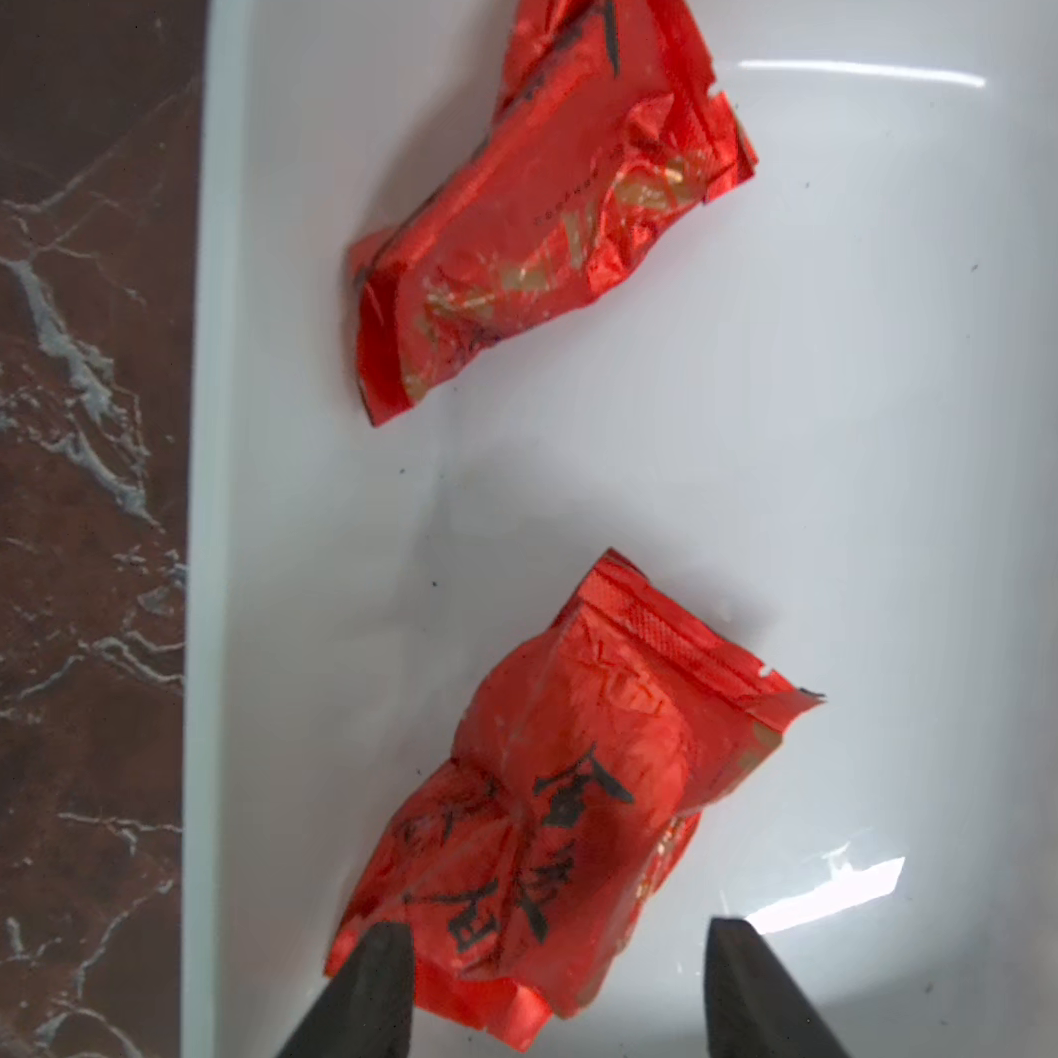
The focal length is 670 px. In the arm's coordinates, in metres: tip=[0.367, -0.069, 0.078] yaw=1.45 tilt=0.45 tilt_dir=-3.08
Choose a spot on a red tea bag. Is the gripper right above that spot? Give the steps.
Red tea bag: at (564, 791)
Where the gripper would land: (565, 883)
Offset right in the image ≈ 0.000 m
Offset up in the image ≈ 0.015 m
Image right, in the arm's axes = (cos(yaw), sin(yaw)) = (cos(1.45), sin(1.45)) = (0.121, 0.993)
Image up, in the arm's axes = (-sin(yaw), cos(yaw)) = (-0.993, 0.121)
Move = offset right × image right + offset up × image up = 0.000 × (0.121, 0.993) + 0.015 × (-0.993, 0.121) = (-0.015, 0.002) m
Goal = tip + move = (0.367, -0.069) + (-0.015, 0.002) = (0.352, -0.067) m
Distance to move = √((-0.015)² + 0.002²) = 0.015 m
Lined up (within 0.02 m)? 0.015 < 0.02, so yes
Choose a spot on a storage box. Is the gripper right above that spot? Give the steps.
Storage box: at (1052, 469)
Where the gripper would land: (565, 883)
Offset right in the image ≈ 0.099 m
Offset up in the image ≈ 0.067 m
Image right, in the arm's axes = (cos(yaw), sin(yaw)) = (cos(1.45), sin(1.45)) = (0.121, 0.993)
Image up, in the arm's axes = (-sin(yaw), cos(yaw)) = (-0.993, 0.121)
Move = offset right × image right + offset up × image up = 0.099 × (0.121, 0.993) + 0.067 × (-0.993, 0.121) = (-0.055, 0.106) m
Goal = tip + move = (0.367, -0.069) + (-0.055, 0.106) = (0.312, 0.037) m
Distance to move = √((-0.055)² + 0.106²) = 0.119 m
Lined up (within 0.02 m)? 0.119 ≥ 0.02, so no
